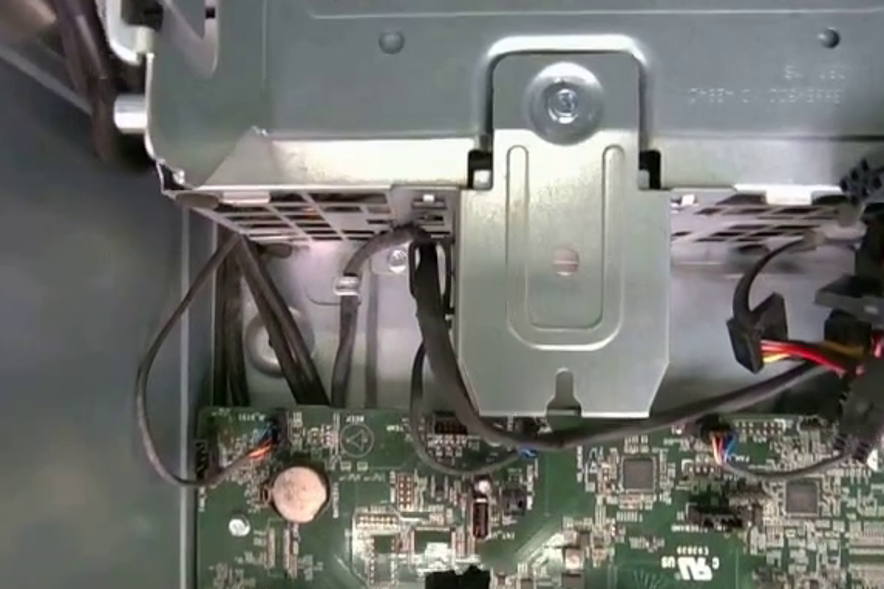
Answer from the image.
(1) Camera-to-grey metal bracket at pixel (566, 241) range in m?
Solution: 0.141
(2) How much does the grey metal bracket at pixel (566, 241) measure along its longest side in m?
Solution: 0.073
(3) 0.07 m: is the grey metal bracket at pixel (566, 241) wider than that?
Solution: Nope.
